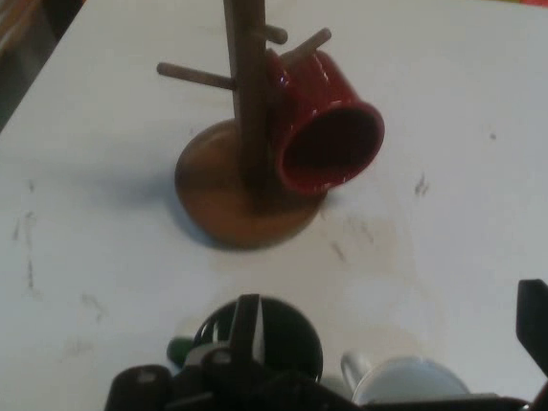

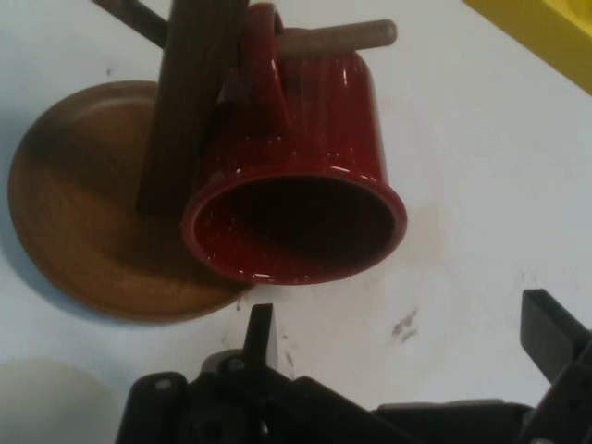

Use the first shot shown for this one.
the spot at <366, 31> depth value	69.9 cm
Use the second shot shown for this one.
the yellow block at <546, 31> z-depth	75.7 cm
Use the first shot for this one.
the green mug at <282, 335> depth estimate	37.3 cm
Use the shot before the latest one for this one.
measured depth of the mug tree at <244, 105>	46.1 cm
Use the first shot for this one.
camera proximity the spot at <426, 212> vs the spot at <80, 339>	the spot at <80, 339>
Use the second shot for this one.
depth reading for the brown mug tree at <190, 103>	22.5 cm
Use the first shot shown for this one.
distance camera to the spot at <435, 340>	47.7 cm
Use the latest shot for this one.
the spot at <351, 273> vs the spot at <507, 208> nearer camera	the spot at <351, 273>
